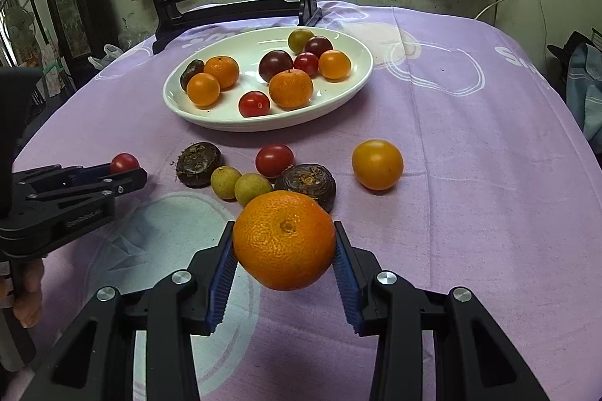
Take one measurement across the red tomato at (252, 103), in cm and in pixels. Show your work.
Real size ~ 3.0 cm
Endpoints: (238, 105), (269, 102)
Apparent size = sqrt((269 - 238)**2 + (105 - 102)**2) = 31 px
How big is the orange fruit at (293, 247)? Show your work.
Real size ~ 4.2 cm
Endpoints: (247, 203), (321, 275)
Apparent size = sqrt((321 - 247)**2 + (275 - 203)**2) = 103 px
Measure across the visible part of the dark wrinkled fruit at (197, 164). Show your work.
Real size ~ 4.2 cm
Endpoints: (186, 185), (210, 143)
Apparent size = sqrt((210 - 186)**2 + (185 - 143)**2) = 48 px
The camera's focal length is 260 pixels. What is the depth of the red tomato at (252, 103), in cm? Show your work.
Depth = focal length * real size / apparent size = 260 * 3.0 / 31 = 25.2 cm
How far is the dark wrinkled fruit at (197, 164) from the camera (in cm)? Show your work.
Depth = focal length * real size / apparent size = 260 * 4.2 / 48 = 22.8 cm
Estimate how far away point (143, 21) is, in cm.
124.8
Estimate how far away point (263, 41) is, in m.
0.388
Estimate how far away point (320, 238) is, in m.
0.096
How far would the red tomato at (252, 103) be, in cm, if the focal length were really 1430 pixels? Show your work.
Depth = focal length * real size / apparent size = 1430 * 3.0 / 31 = 138.4 cm
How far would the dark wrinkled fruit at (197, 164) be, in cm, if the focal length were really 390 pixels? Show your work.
Depth = focal length * real size / apparent size = 390 * 4.2 / 48 = 34.1 cm
